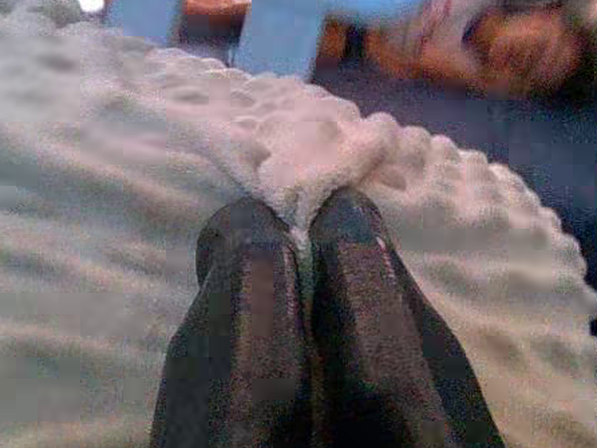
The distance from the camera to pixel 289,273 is seven centimetres.
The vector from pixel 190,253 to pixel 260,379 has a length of five centimetres.
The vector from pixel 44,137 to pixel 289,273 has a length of seven centimetres.
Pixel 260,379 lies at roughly six centimetres from the camera.
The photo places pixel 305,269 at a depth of eight centimetres.
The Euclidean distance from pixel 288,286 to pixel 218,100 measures eleven centimetres.
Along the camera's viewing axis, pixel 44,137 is eleven centimetres out.
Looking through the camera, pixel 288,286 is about seven centimetres away.
